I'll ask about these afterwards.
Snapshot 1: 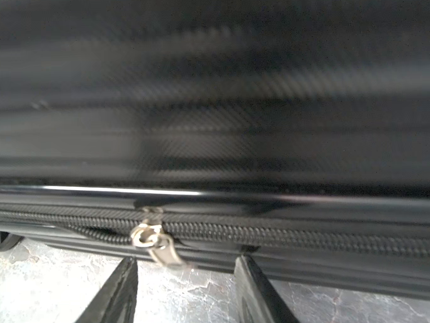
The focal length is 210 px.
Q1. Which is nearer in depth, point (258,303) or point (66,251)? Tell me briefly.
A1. Point (258,303).

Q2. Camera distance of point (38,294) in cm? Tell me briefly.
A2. 16.8 cm from the camera.

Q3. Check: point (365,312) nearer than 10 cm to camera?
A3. No

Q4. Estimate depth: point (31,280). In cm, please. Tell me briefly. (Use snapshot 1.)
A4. About 17.4 cm from the camera.

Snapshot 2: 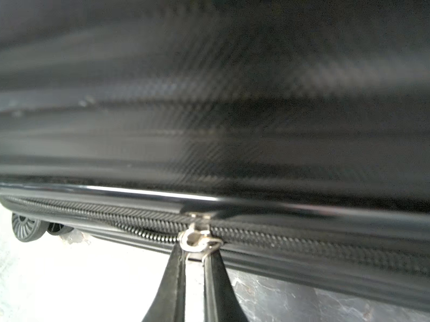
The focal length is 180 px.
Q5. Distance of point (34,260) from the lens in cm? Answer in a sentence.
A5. The depth is 19.1 cm.

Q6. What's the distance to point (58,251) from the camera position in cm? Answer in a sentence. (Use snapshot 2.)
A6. It's roughly 19.4 cm from the lens.

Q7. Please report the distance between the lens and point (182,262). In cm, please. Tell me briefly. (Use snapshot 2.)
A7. 8.4 cm.

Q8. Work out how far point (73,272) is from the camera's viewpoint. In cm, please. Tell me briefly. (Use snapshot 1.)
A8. About 17.6 cm from the camera.

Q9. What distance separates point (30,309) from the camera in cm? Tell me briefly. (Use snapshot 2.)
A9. Depth: 16.4 cm.

